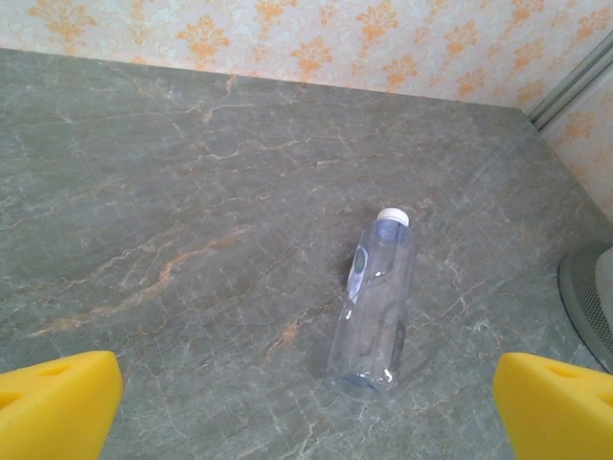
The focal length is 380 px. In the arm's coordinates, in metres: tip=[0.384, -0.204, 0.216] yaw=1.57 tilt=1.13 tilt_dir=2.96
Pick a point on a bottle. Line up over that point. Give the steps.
Bottle: pixel (365, 354)
Where the gripper would land: (202, 456)
Offset right in the image ≈ 0.098 m
Offset up in the image ≈ 0.062 m
Image right, in the arm's axes = (cos(yaw), sin(yaw)) = (cos(1.57), sin(1.57)) = (0.001, 1.000)
Image up, in the arm's axes = (-sin(yaw), cos(yaw)) = (-1.000, 0.001)
Move = offset right · image right + offset up · image up = 0.098 · (0.001, 1.000) + 0.062 · (-1.000, 0.001) = (-0.062, 0.098) m
Target = tip + move = (0.384, -0.204) + (-0.062, 0.098) = (0.322, -0.106) m
Distance to move = √((-0.062)² + 0.098²) = 0.116 m
Lined up to begin with (within 0.02 m)? 0.116 ≥ 0.02, so no
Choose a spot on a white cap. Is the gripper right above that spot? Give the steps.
White cap: pixel (397, 215)
Where the gripper would land: (202, 456)
Offset right in the image ≈ 0.149 m
Offset up in the image ≈ 0.206 m
Image right, in the arm's axes = (cos(yaw), sin(yaw)) = (cos(1.57), sin(1.57)) = (0.001, 1.000)
Image up, in the arm's axes = (-sin(yaw), cos(yaw)) = (-1.000, 0.001)
Move = offset right · image right + offset up · image up = 0.149 · (0.001, 1.000) + 0.206 · (-1.000, 0.001) = (-0.206, 0.149) m
Target = tip + move = (0.384, -0.204) + (-0.206, 0.149) = (0.178, -0.055) m
Distance to move = √((-0.206)² + 0.149²) = 0.254 m
Lined up (within 0.02 m)? 0.254 ≥ 0.02, so no
